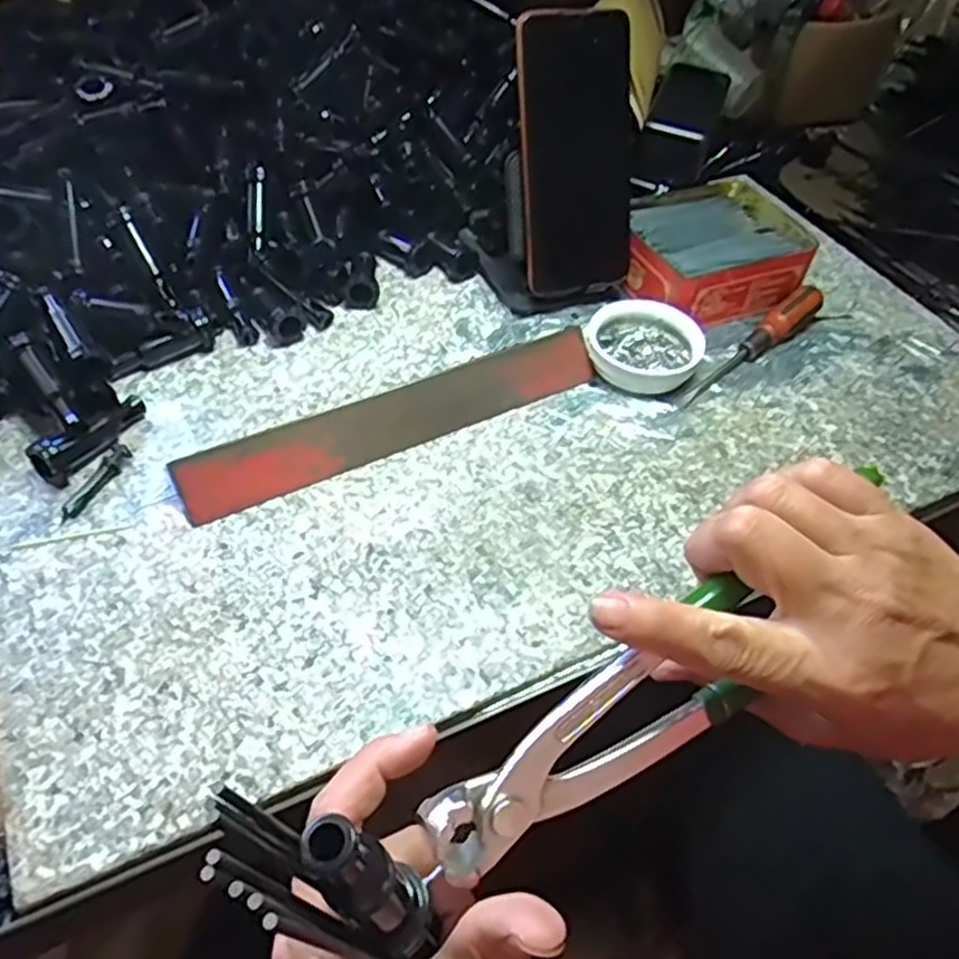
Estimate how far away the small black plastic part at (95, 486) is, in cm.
41.9
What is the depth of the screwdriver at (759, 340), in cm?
52.1
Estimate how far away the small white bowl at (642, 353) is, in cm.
50.8
